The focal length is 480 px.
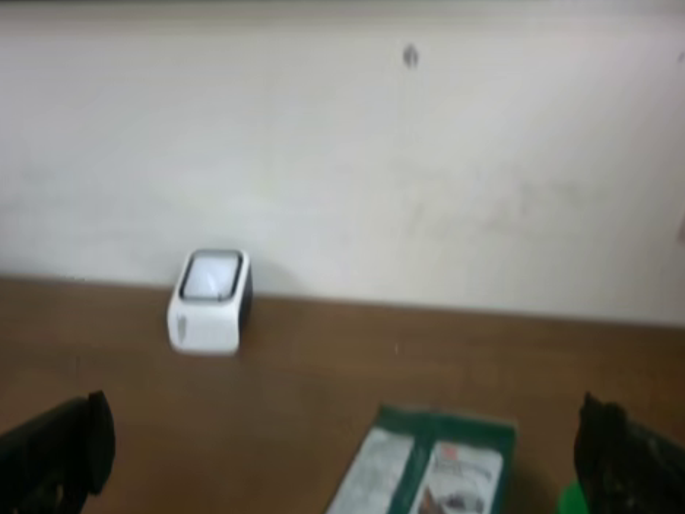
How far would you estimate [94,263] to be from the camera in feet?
2.403

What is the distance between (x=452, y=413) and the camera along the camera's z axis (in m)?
0.515

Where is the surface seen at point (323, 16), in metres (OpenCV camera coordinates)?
(-0.021, -0.268, 0.525)

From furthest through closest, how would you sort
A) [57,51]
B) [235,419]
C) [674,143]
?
[57,51] > [674,143] > [235,419]

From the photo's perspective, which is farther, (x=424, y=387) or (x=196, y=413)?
(x=424, y=387)

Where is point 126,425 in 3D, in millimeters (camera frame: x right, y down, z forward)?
(-230, 179, 498)

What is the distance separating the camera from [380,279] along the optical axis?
26.70 inches

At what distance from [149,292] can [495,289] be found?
509mm

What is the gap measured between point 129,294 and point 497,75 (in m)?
0.590

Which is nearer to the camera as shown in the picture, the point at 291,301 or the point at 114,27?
the point at 114,27

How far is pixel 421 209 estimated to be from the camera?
61.8cm

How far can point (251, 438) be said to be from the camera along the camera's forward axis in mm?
484

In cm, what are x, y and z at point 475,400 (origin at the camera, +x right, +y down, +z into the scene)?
(14.8, 16.1, 53.2)

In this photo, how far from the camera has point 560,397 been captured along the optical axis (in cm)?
53.6

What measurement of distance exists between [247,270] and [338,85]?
0.856ft

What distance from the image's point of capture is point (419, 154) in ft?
1.918

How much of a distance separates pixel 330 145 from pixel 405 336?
26.6 cm

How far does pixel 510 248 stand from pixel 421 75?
0.252m

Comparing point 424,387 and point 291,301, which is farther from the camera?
point 291,301

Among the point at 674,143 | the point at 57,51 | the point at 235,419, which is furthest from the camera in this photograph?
the point at 57,51

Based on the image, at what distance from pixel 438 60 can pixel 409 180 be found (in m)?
0.144

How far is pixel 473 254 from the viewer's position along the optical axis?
0.639 m

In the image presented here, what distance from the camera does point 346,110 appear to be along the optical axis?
0.571 m
